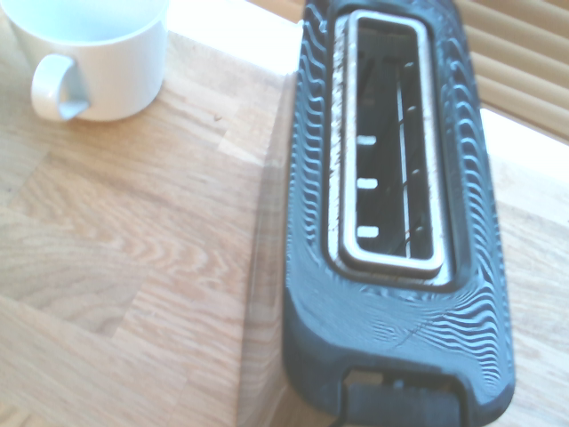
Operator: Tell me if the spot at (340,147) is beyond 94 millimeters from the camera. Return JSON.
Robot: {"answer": true}
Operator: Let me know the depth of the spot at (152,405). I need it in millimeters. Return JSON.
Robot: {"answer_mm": 288}
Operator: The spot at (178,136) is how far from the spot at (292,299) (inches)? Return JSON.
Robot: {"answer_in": 9.0}
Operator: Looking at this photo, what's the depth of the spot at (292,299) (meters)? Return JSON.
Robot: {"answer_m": 0.174}
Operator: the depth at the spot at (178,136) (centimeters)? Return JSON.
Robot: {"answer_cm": 37.5}
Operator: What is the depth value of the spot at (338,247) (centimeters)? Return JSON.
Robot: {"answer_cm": 19.0}
